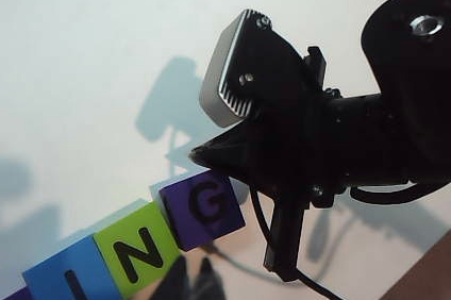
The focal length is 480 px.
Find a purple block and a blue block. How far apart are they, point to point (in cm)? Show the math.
Purple block: pixel (200, 203), depth ≈ 36.9 cm
Blue block: pixel (72, 286), depth ≈ 33.6 cm
Difference in the image plane ≈ 9.8 cm
Depth difference = 36.9 - 33.6 = 3.3 cm
Total distance = √(difference in the image plane² + depth difference²) = √(9.8² + 3.3²) = 10.3 cm
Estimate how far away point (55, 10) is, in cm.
43.5
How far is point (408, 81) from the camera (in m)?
0.22
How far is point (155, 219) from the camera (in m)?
0.36
